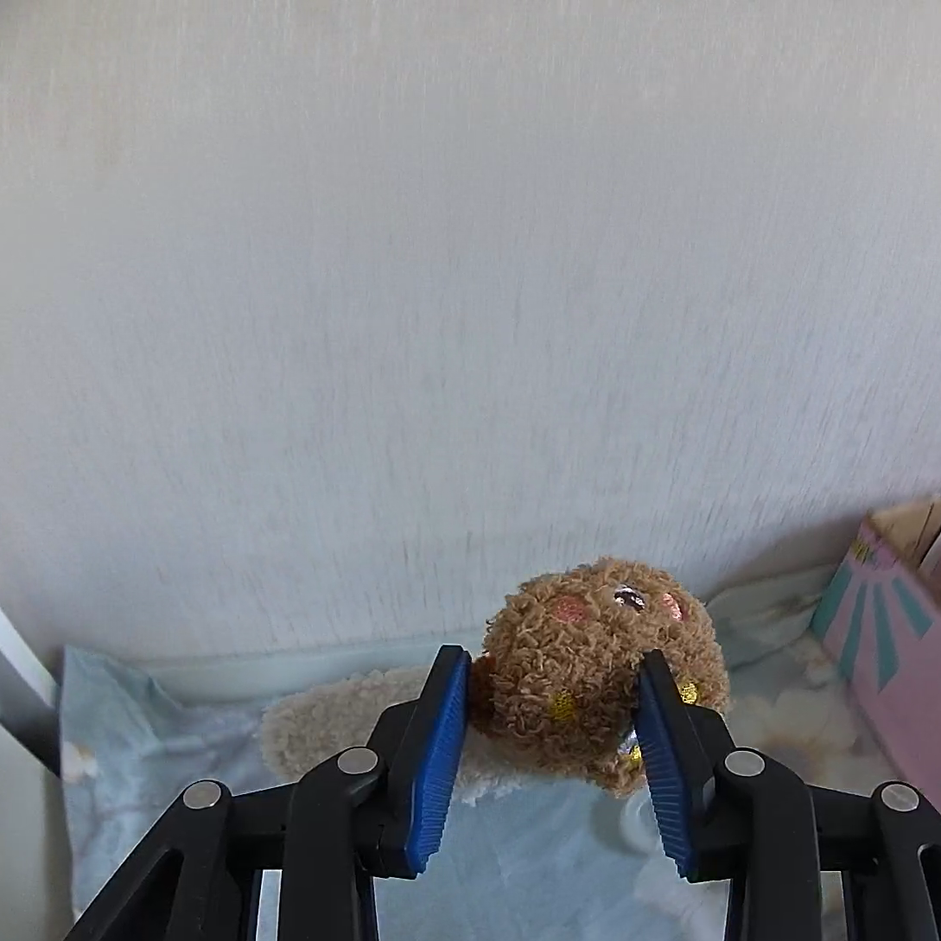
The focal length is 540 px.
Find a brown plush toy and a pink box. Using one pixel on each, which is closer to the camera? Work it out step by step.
Brown plush toy: pixel (553, 677), depth ≈ 11.5 cm
Pink box: pixel (889, 672), depth ≈ 27.4 cm
Comparison: 11.5 < 27.4
Closer to the camera: brown plush toy
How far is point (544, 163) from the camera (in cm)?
16.3
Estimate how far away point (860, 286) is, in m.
0.22
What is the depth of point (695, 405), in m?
0.25
